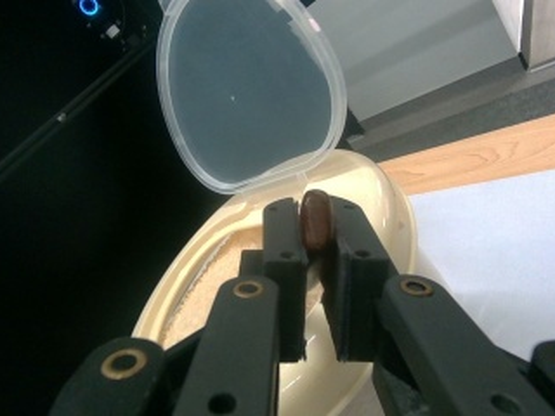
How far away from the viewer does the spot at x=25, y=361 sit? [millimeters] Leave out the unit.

1025

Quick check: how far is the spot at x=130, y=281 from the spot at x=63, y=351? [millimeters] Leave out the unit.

269

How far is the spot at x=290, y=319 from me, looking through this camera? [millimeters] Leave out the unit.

81

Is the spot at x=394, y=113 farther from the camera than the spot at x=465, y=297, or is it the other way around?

spot at x=394, y=113

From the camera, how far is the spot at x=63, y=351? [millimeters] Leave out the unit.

1089

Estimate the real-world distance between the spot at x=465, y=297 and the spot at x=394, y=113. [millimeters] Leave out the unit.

1935

